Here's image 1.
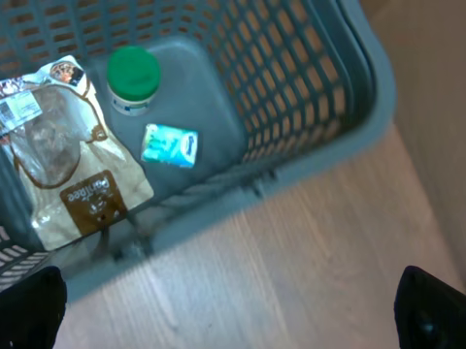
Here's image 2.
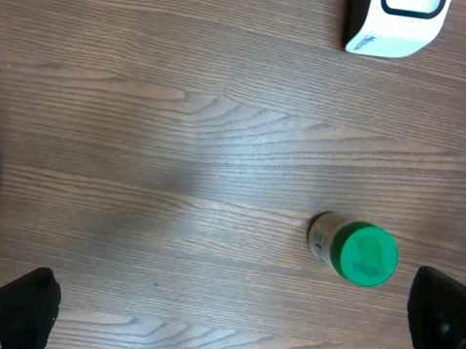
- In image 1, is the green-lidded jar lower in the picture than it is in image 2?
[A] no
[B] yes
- [A]
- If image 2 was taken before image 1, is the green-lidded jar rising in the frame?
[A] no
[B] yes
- [B]
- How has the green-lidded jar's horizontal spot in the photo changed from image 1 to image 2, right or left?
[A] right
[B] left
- [A]
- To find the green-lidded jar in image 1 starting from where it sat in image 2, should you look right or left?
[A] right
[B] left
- [B]
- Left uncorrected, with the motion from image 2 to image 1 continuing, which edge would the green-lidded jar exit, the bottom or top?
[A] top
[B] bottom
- [A]
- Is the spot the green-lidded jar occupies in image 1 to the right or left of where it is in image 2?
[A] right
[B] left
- [B]
